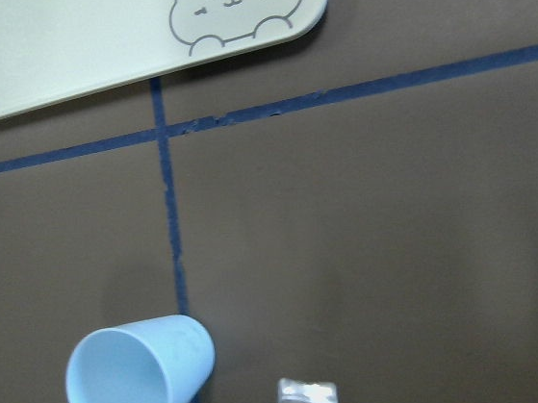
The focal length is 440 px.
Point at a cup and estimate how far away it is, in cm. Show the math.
Position in the image: (135, 374)
Endpoints: (66, 374), (210, 374)
Span in pixels = 210 − 66 = 144 px
Physical span ≈ 9.8 cm
Distance from the camera = focal length × physical span / span in pixels = 440 × 9.8 / 144 = 29.9 cm
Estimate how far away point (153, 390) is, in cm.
33.5
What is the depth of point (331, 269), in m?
0.32
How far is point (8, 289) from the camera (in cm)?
41.4
